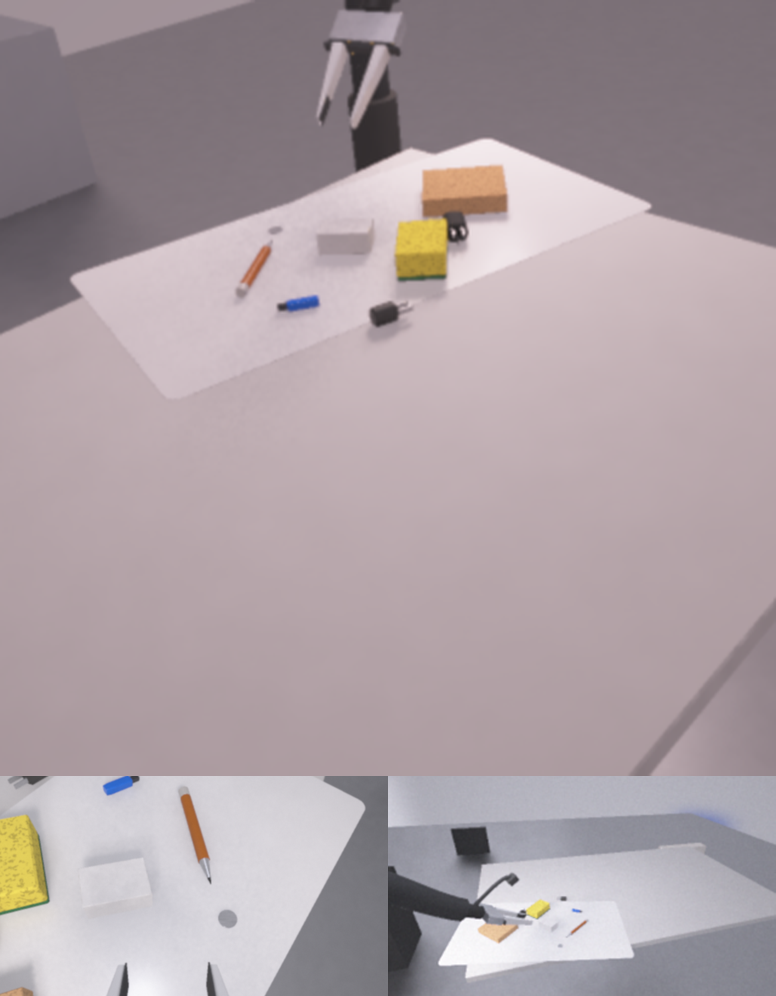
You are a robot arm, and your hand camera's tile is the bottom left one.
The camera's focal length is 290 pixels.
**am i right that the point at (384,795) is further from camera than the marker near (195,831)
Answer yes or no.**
yes

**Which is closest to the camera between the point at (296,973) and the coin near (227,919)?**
the coin near (227,919)

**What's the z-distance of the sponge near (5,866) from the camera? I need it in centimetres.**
26.5 cm

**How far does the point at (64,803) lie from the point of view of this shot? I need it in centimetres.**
35.7 cm

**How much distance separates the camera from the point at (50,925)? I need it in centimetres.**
28.1 cm

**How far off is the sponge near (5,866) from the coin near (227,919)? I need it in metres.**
0.229 m

